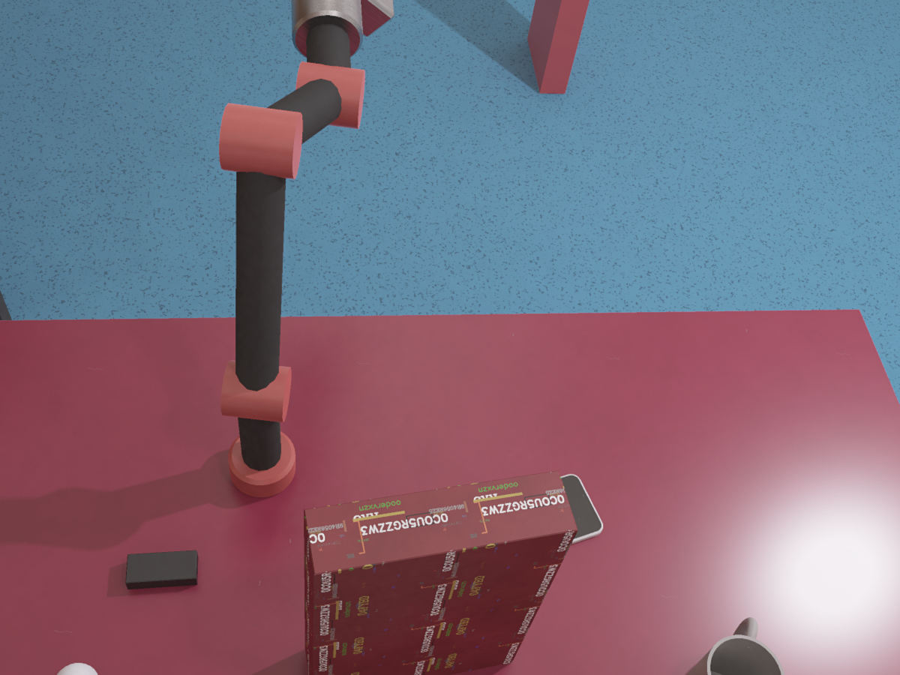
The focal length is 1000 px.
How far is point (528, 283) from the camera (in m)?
2.116
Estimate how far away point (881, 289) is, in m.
2.221
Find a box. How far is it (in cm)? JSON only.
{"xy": [431, 576], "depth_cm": 74.6}
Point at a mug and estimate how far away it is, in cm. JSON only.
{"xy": [739, 655], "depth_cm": 94.6}
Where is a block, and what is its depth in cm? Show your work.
Pixel: (162, 569)
Endpoints: (126, 572), (197, 567)
Size in the image = sqrt((197 - 126)**2 + (572 - 567)**2) = 71 px
Actual size ~ 6.7 cm
Depth = focal length * actual size / size in the image = 1000 * 6.7 / 71 = 94.4 cm
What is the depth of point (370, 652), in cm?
85.7
